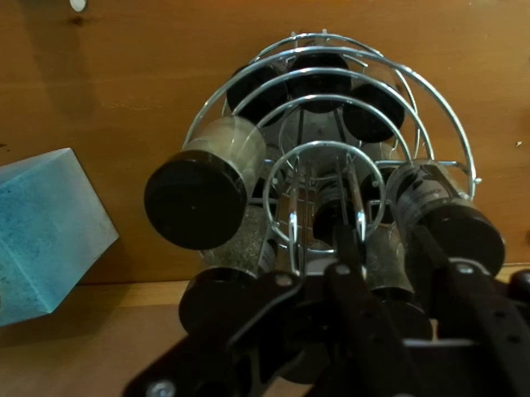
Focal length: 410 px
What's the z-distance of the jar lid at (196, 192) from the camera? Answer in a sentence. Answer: Looking through the camera, the jar lid at (196, 192) is about 0.178 meters away.
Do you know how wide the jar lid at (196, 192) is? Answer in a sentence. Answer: To grasp the jar lid at (196, 192), the gripper must open about 0.043 meters.
